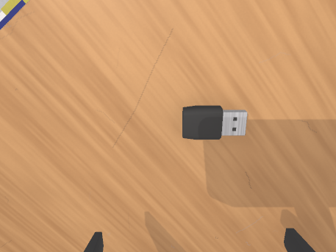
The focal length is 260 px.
<question>the depth at point [61, 206] (centimeters)? Round it. Write numbers in words.</question>
<answer>fifteen centimetres</answer>
<question>Point [119, 49] and point [64, 233]: which one is nearer to the camera?</question>
<answer>point [119, 49]</answer>
<question>What's the distance between the plug at pixel [212, 122] and point [209, 164] (centimeters)? Round it. Write numbers in words.</question>
<answer>three centimetres</answer>
<question>What's the distance from my viewpoint to point [323, 0] (centimeters)? Round it. Write numbers in words.</question>
<answer>eleven centimetres</answer>
